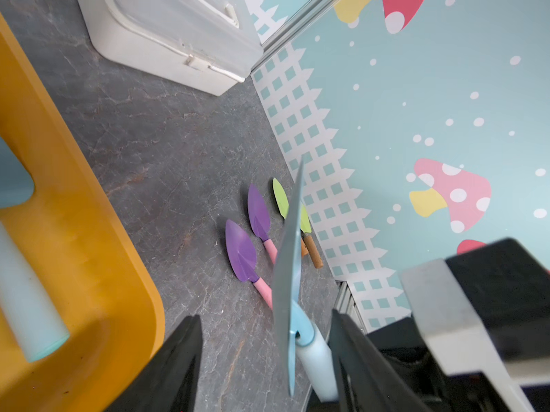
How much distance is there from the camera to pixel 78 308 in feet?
0.657

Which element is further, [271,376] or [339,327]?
[271,376]

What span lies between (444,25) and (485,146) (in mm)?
273

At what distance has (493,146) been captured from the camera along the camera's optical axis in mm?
543

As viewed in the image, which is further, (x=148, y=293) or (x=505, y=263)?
(x=148, y=293)

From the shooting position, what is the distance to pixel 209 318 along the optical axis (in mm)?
318

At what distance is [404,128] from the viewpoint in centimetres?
61.0

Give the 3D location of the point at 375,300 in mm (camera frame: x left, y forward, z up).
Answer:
(-311, 743, -275)

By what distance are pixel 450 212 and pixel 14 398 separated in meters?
0.779

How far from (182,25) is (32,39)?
6.53 inches

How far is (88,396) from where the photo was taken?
0.563 ft

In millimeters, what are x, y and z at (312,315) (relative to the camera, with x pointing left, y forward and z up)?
(-86, 545, -236)

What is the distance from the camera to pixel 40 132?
0.571 ft

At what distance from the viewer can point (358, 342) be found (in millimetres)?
78

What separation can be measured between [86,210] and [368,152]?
64.9 cm

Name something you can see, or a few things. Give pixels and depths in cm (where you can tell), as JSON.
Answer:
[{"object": "storage box", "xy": [72, 214], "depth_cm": 19.1}, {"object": "blade", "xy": [288, 267]}]

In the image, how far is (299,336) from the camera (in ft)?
0.419

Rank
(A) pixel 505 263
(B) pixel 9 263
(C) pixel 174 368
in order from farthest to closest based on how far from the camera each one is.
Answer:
(B) pixel 9 263 → (A) pixel 505 263 → (C) pixel 174 368
